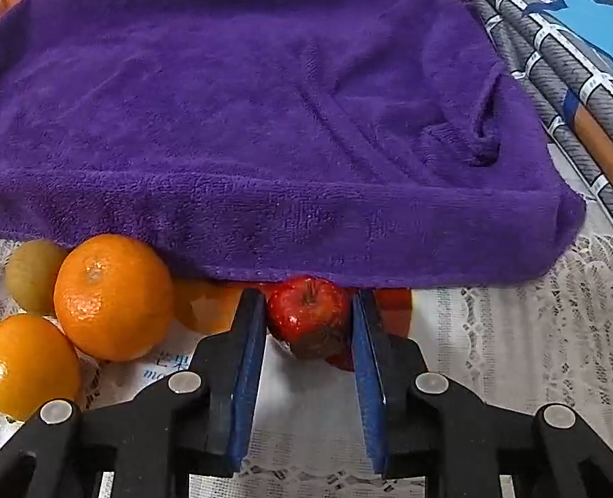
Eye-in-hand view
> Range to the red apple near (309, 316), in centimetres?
11.3 centimetres
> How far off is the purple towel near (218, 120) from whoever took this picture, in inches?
7.5 inches
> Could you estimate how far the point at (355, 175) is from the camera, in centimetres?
16.9 centimetres
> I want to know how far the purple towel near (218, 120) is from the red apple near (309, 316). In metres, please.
0.117 metres
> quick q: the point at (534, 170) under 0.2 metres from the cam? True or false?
true
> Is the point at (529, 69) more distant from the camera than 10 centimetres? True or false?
true
